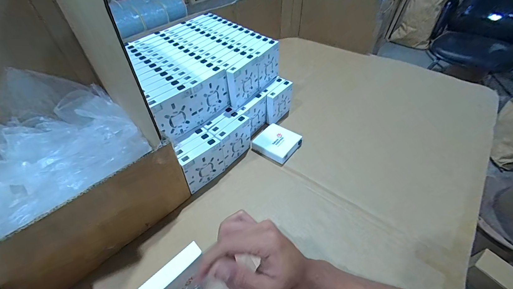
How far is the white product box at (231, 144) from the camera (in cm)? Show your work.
Edge pixels: (243, 115), (225, 167)
Real span ≈ 11.9 cm
Span in the image = √((243 - 225)² + (167 - 115)²) = 55 px
Focal length ≈ 240 px
Distance = focal length · real span / span in the image = 240 · 11.9 / 55 = 51.9 cm
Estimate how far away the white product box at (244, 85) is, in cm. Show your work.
Edge pixels: (255, 54), (235, 109)
Real span ≈ 12.7 cm
Span in the image = √((255 - 235)² + (109 - 54)²) = 59 px
Distance = focal length · real span / span in the image = 240 · 12.7 / 59 = 51.7 cm
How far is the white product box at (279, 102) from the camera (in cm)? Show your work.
Edge pixels: (291, 81), (267, 123)
Real span ≈ 12.2 cm
Span in the image = √((291 - 267)² + (123 - 81)²) = 48 px
Distance = focal length · real span / span in the image = 240 · 12.2 / 48 = 61.0 cm
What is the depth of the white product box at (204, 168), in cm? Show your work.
Edge pixels: (184, 176), (223, 153)
Real span ≈ 8.7 cm
Span in the image = √((223 - 184)² + (176 - 153)²) = 45 px
Distance = focal length · real span / span in the image = 240 · 8.7 / 45 = 46.4 cm
